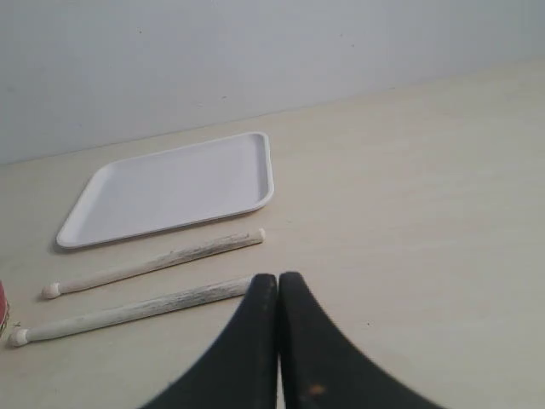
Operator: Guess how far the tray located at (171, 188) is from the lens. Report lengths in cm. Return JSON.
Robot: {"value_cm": 54.2}
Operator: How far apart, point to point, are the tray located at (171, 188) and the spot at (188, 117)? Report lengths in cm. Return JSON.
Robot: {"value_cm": 18.5}
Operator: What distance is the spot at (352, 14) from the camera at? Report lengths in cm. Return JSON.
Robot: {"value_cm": 58.7}
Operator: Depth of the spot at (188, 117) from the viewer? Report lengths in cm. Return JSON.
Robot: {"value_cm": 68.6}
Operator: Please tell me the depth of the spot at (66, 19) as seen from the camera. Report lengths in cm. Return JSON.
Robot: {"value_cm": 59.5}
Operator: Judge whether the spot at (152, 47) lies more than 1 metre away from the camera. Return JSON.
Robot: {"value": false}
